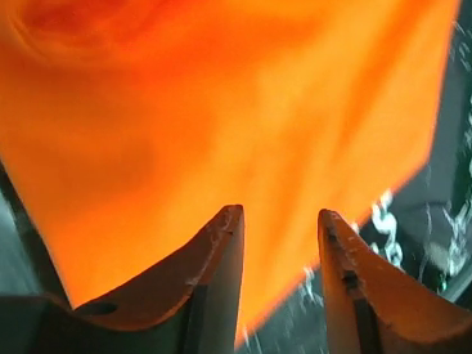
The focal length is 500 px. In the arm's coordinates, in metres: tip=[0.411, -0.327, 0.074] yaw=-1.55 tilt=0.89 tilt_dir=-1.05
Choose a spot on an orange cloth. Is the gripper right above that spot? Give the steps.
Orange cloth: at (189, 28)
Going straight down, the gripper lands at: (198, 176)
Offset right in the picture ≈ -0.003 m
Offset up in the picture ≈ 0.052 m
Picture right, in the arm's axes = (cos(yaw), sin(yaw)) = (cos(-1.55), sin(-1.55)) = (0.021, -1.000)
Picture up, in the arm's axes = (-sin(yaw), cos(yaw)) = (1.000, 0.021)
Move = offset right · picture right + offset up · picture up = -0.003 · (0.021, -1.000) + 0.052 · (1.000, 0.021) = (0.052, 0.004) m
Target = tip + move = (0.411, -0.327) + (0.052, 0.004) = (0.463, -0.323) m
Length of the move = √(0.052² + 0.004²) = 0.052 m
Lined up (within 0.02 m)? 0.052 ≥ 0.02, so no
